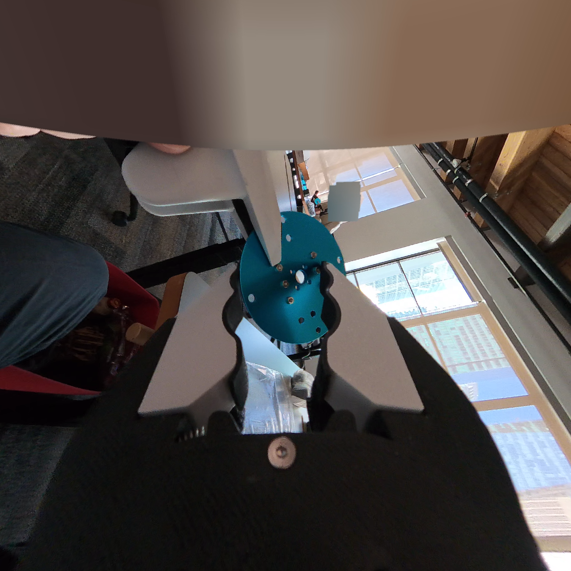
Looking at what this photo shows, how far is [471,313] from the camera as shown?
11.464ft

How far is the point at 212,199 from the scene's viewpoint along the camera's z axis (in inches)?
4.26

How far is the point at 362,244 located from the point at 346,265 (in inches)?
18.55

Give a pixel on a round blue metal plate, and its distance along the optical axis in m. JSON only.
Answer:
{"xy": [287, 315], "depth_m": 0.142}

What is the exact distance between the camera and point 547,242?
2.564 m

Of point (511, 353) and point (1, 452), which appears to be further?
point (511, 353)

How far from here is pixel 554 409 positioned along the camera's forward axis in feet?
8.319

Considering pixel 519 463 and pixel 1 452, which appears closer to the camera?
pixel 1 452

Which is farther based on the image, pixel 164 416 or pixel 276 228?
pixel 276 228

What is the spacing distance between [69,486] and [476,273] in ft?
14.656

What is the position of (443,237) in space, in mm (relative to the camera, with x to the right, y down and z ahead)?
(2616, -788, 3957)

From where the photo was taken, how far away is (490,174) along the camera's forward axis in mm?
3726

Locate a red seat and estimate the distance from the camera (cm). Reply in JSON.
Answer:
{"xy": [136, 297], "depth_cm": 86.6}

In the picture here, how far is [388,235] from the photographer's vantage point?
14.062 feet

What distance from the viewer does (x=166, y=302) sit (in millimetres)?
325

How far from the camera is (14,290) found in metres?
0.275

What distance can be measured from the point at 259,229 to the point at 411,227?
4.795 meters

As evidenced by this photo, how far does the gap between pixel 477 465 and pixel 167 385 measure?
0.253 ft

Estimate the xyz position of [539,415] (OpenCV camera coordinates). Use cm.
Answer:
(292.4, 149.9, 276.0)
